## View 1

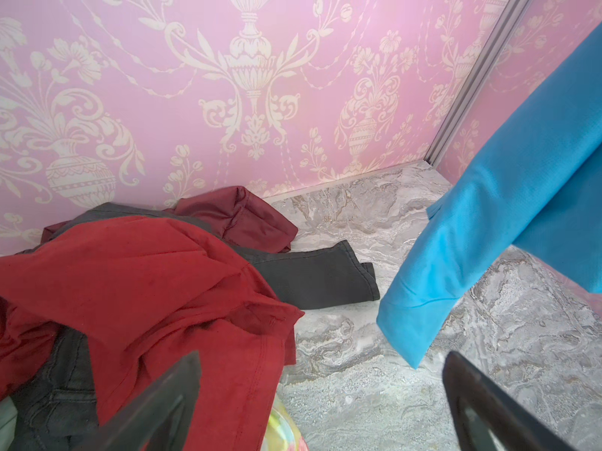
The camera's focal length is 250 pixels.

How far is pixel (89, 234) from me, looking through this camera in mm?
315 mm.
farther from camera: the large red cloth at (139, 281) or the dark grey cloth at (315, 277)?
The dark grey cloth.
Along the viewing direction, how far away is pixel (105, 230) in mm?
320 mm.
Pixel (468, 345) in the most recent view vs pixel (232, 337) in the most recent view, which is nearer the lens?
Pixel (232, 337) in the most recent view.
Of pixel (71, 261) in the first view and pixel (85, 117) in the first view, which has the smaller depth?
Pixel (71, 261) in the first view.
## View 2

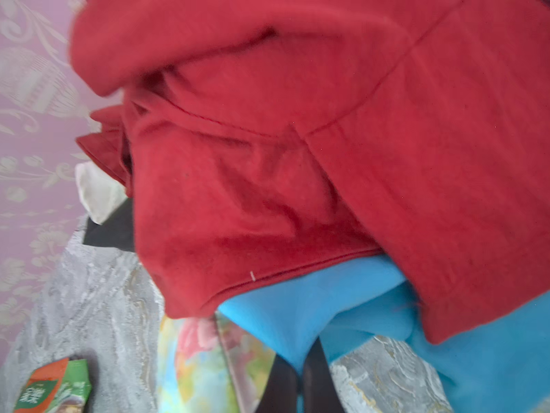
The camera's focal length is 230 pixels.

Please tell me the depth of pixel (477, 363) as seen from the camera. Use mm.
119 mm.
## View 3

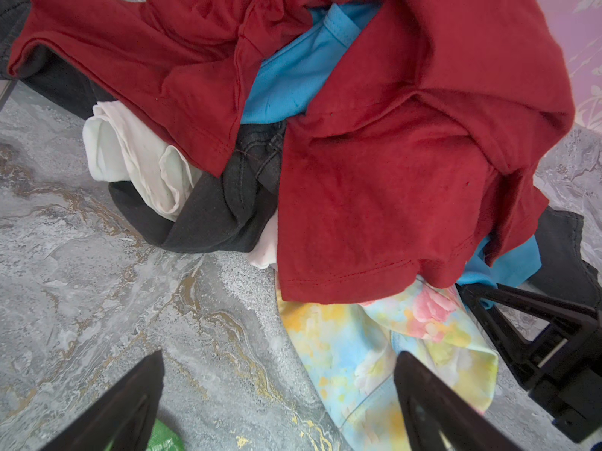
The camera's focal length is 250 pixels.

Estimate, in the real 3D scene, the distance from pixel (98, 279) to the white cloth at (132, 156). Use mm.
107 mm.
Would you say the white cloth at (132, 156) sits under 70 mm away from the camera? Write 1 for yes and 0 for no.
0
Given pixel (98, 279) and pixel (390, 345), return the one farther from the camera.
Pixel (390, 345).
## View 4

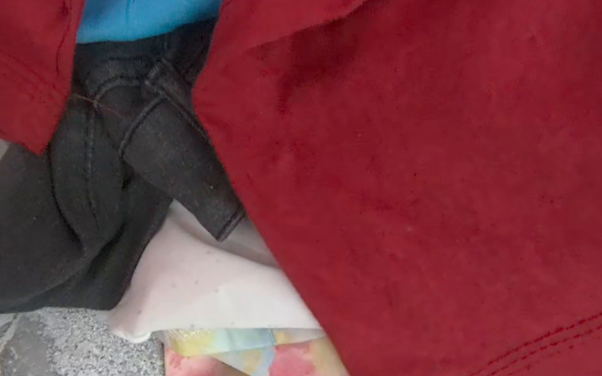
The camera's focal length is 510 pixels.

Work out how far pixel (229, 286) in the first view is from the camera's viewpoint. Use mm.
347 mm.
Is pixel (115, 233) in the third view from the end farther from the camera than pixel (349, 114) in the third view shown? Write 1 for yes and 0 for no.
1
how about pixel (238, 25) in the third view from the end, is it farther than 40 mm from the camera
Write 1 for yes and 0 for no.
1
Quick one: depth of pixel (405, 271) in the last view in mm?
183 mm.
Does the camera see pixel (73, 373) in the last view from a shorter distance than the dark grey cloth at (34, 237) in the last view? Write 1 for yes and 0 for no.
0
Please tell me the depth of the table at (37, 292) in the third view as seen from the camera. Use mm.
179 mm.
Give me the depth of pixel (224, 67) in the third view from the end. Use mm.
111 mm.
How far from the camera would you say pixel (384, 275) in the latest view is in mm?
185 mm.
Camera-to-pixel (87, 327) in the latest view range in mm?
213 mm.
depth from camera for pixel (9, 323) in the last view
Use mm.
198 mm.
